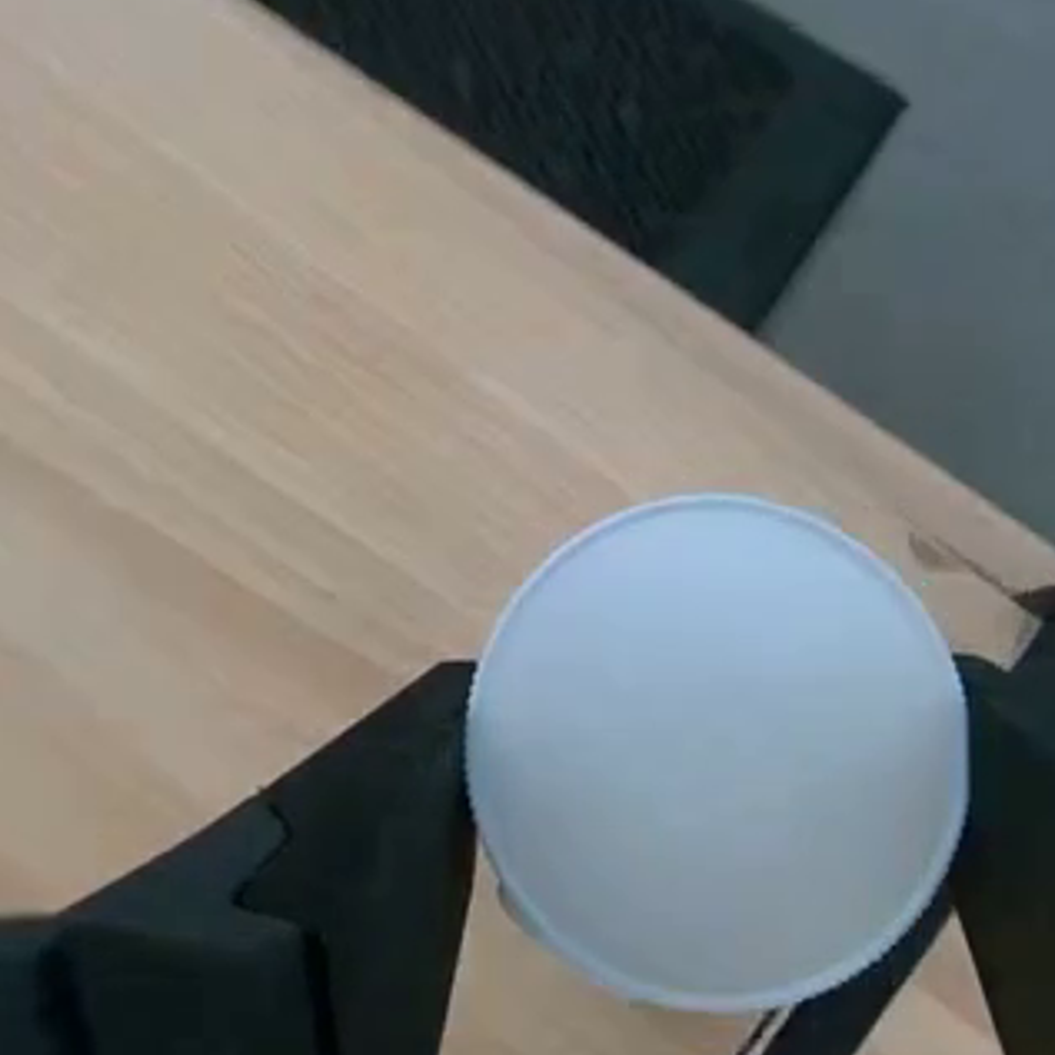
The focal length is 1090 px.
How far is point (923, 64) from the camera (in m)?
1.282
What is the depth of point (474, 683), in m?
0.095
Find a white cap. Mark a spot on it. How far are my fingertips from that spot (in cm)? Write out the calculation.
Where the fingertips would meet: at (694, 710), depth ≈ 10.9 cm
White cap: at (720, 707), depth ≈ 9.2 cm
Forward = object depth - fingertip depth = 9.2 - 10.9 = -1.7 cm
Right of the fingertips ≈ 0.1 cm
Down from the fingertips ≈ -0.3 cm
Total distance = √(forward² + right² + down²) = √((-1.7)² + 0.1² + (-0.3)²) = 1.7 cm
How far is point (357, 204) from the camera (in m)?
0.209
